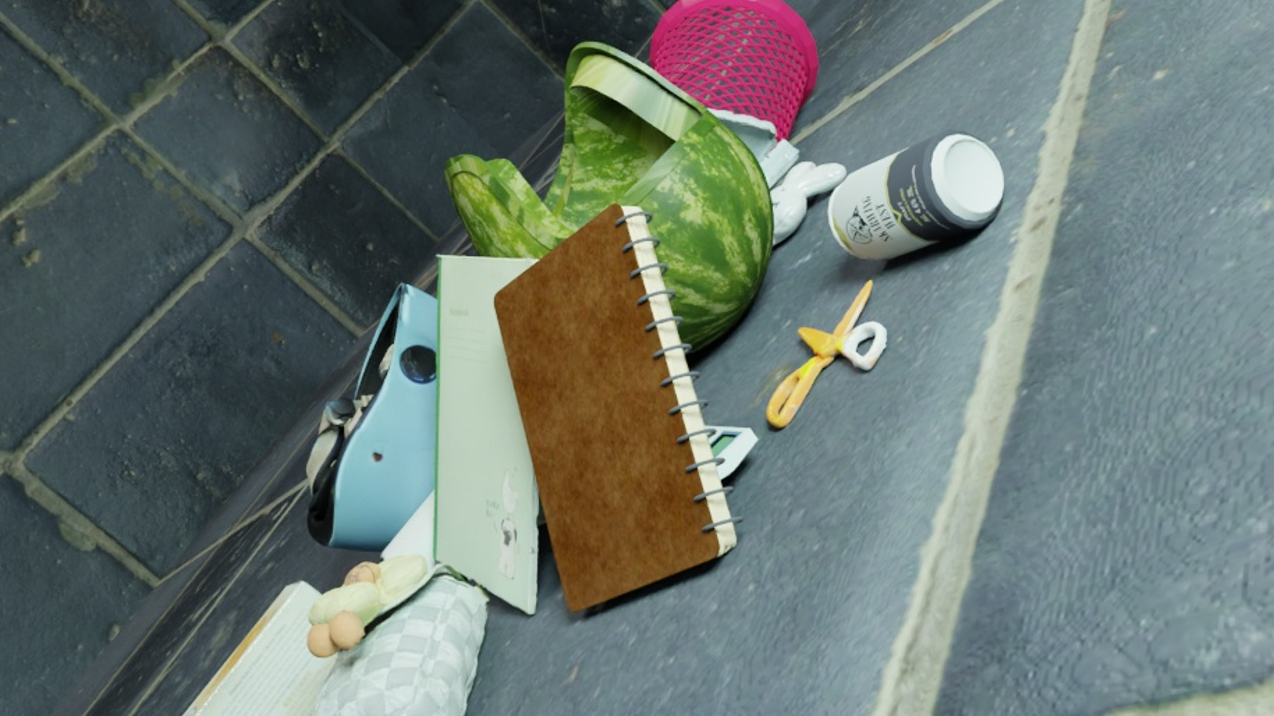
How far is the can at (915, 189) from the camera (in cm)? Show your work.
Edges: (830, 227), (1002, 169)
True size across the line of sight ≈ 12.0 cm
Apparent size = √((1002 - 830)² + (227 - 169)²) = 182 px
Focal length ≈ 1280 px
Depth = focal length · true size / apparent size = 1280 · 12.0 / 182 = 84.4 cm
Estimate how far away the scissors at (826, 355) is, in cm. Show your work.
Edges: (870, 280), (767, 422)
True size across the line of sight ≈ 11.4 cm
Apparent size = √((870 - 767)² + (422 - 280)²) = 175 px
Depth = focal length · true size / apparent size = 1280 · 11.4 / 175 = 83.4 cm
